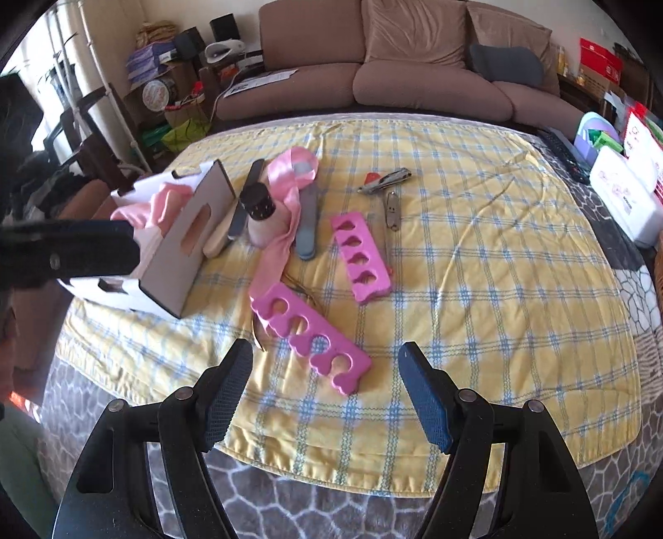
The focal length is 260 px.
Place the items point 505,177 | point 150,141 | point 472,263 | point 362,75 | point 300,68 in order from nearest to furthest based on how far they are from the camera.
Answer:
point 472,263 < point 505,177 < point 362,75 < point 300,68 < point 150,141

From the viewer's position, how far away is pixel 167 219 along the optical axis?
0.811ft

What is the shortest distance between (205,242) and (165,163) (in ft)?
4.71

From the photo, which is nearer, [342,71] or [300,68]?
[342,71]

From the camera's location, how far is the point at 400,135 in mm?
354

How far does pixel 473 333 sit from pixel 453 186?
187mm

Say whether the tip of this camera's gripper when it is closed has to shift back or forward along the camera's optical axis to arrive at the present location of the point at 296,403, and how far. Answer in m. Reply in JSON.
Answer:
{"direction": "forward", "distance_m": 0.030}

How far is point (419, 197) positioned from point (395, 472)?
0.26 m

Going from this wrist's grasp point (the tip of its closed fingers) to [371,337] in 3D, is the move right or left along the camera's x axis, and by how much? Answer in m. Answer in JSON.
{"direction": "right", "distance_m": 0.033}

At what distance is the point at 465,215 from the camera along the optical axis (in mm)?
239

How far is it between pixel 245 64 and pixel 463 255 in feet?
5.26

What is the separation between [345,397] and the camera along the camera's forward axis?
0.16 meters

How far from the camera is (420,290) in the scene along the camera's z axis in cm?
19.9

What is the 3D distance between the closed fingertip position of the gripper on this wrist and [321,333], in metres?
0.05

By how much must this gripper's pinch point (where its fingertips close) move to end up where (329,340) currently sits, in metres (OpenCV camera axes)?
(0.002, 0.009, 0.045)

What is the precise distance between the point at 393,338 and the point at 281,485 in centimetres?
13.4

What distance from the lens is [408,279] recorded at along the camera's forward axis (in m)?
0.21

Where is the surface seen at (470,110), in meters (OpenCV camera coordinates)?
(0.532, -0.604, 0.675)

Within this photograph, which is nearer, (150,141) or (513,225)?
(513,225)

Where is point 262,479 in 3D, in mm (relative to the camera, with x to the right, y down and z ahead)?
(-43, 139, 130)

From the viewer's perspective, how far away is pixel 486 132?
13.90 inches

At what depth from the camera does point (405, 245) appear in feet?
0.75

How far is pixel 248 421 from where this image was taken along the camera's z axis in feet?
0.50

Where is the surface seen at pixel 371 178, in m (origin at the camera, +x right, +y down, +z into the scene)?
(0.057, -0.121, 0.298)

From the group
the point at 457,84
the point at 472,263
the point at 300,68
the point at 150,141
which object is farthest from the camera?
the point at 150,141

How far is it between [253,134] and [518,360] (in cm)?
55.2

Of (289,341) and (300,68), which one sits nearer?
(289,341)
